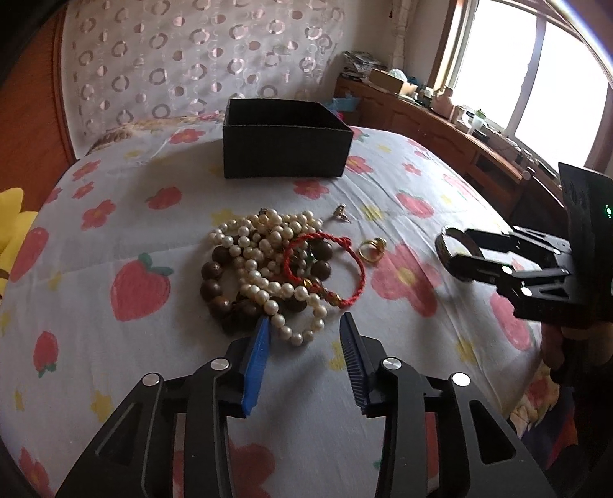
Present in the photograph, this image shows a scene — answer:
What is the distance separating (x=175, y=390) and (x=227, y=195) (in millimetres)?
174

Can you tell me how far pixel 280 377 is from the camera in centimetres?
11.2

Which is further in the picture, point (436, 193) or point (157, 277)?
point (436, 193)

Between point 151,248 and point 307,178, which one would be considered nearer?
point 151,248

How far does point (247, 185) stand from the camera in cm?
21.4

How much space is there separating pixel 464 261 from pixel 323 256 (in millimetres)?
110

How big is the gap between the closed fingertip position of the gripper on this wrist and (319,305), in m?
0.013

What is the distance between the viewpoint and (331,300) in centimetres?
13.8

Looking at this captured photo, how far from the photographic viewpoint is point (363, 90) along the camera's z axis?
154.1 centimetres

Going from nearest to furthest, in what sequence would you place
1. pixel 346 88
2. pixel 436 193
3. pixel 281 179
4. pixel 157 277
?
1. pixel 157 277
2. pixel 281 179
3. pixel 436 193
4. pixel 346 88

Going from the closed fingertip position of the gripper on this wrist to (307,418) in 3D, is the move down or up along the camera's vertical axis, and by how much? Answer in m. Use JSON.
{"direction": "down", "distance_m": 0.045}

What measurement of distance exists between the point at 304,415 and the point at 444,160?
151.8 centimetres

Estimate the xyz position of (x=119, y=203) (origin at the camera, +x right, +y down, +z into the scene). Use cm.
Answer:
(-18.5, -5.7, 17.5)

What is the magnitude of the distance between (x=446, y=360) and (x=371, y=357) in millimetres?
90

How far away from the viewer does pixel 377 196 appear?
0.790 ft

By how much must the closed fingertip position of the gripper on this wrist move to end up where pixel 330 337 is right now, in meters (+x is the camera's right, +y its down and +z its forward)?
(0.015, 0.010, 0.001)

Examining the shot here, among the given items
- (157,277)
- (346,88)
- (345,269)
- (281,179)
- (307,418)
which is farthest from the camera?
(346,88)

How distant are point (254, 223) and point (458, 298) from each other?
0.172 meters

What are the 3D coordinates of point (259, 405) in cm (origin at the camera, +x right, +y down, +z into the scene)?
(-2.3, 7.2, 10.0)

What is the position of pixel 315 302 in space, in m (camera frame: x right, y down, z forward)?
(0.005, 0.023, 0.127)

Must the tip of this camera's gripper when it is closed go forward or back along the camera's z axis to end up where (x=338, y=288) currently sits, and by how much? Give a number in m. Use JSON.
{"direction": "forward", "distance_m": 0.025}

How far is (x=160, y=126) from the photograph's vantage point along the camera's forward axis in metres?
0.901

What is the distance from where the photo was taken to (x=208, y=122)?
101.5 centimetres

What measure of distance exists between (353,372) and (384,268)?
0.105 metres

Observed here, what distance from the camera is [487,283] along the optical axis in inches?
5.37

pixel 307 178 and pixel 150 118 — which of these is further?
pixel 150 118

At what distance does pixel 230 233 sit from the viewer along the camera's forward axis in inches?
6.17
